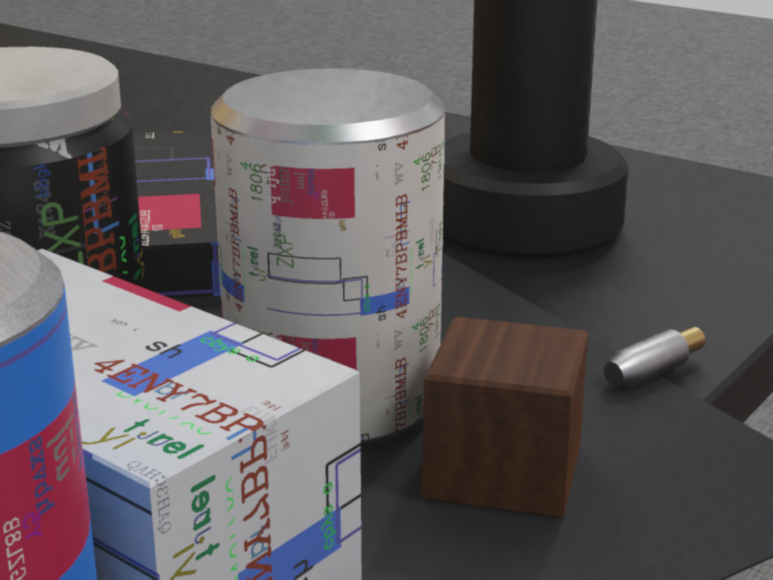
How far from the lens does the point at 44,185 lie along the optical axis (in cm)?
41.7

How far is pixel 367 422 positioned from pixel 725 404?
141 millimetres

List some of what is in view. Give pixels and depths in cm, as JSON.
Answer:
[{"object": "block", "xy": [504, 416], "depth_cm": 38.0}, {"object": "can", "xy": [336, 225], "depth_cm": 39.1}]

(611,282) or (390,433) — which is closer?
(390,433)

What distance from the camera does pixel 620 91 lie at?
12.652ft

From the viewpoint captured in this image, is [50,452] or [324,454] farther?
[324,454]

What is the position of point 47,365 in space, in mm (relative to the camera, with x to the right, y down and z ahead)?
(-64, 14, 246)

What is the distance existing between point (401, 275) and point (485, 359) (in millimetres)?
39

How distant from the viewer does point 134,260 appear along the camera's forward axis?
45.9cm

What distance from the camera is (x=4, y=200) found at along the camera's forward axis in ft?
1.359

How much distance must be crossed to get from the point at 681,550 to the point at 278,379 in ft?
0.438

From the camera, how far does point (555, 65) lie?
1.837 ft

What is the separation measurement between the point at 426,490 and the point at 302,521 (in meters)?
0.076

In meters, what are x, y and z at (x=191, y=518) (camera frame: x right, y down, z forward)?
(-0.044, 0.052, 0.295)

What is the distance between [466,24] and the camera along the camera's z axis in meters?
4.677

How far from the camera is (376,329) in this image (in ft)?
1.340

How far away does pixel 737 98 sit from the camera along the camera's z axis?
12.417 feet

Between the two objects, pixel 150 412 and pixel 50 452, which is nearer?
pixel 50 452
